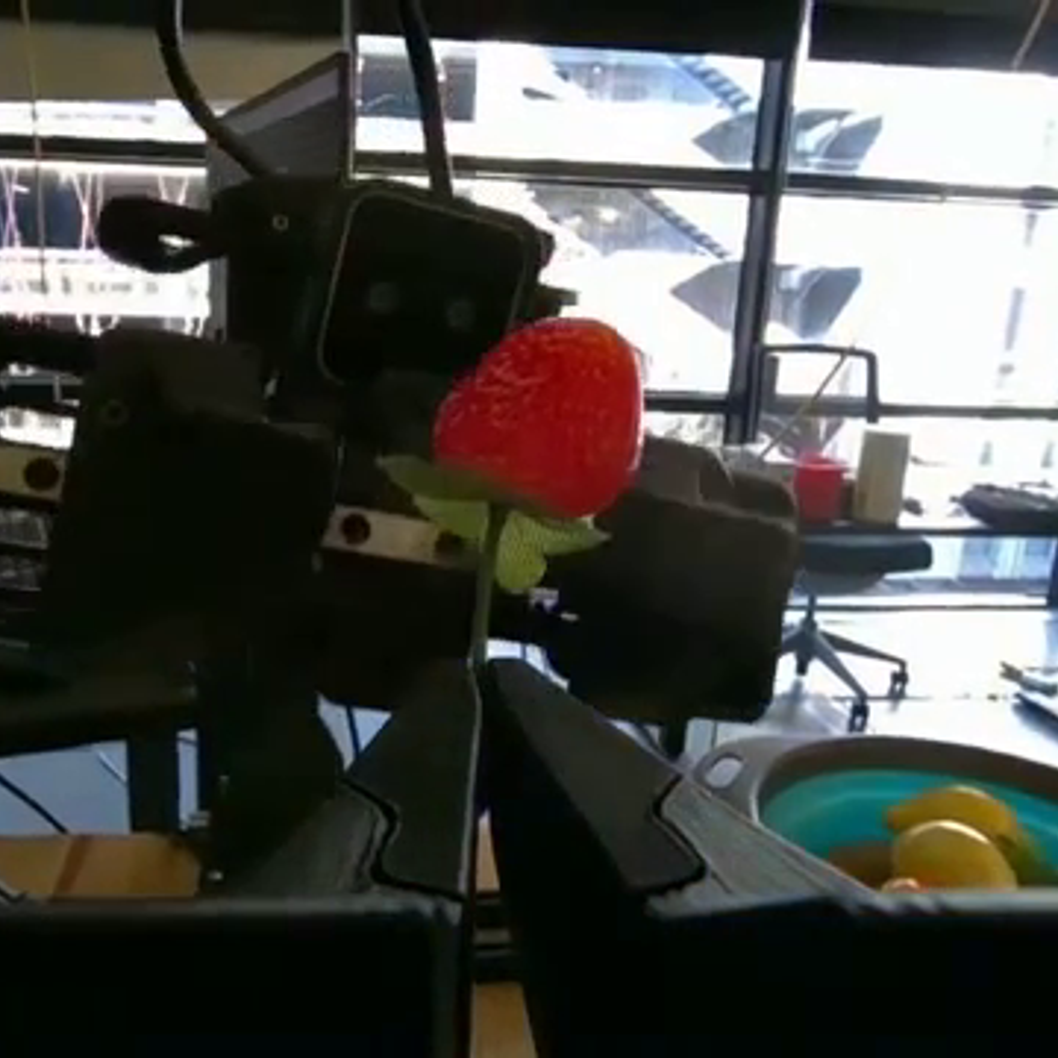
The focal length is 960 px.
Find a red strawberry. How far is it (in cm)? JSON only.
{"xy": [542, 415], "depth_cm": 10.3}
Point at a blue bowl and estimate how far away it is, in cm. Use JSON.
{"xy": [824, 812], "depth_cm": 45.0}
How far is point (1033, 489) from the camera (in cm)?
249.5
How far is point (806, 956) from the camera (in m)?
0.04
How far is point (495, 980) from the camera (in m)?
0.63
